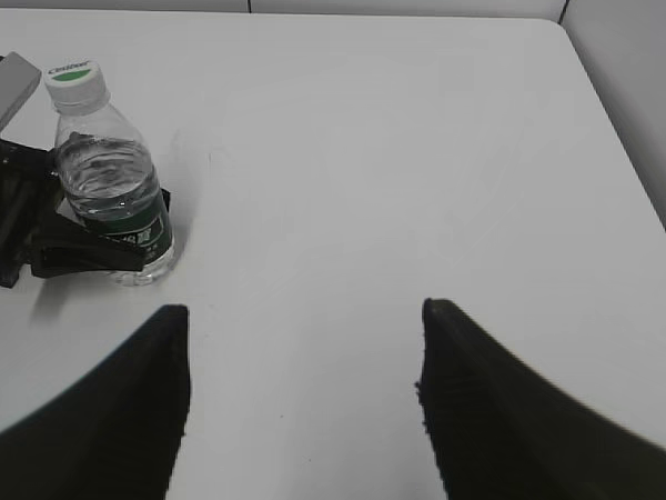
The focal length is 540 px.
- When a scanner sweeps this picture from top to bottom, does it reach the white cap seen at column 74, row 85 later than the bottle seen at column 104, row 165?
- No
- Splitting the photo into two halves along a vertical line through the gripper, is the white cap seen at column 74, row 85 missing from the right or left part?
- Right
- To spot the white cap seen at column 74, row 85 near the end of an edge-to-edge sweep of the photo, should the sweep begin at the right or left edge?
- Right
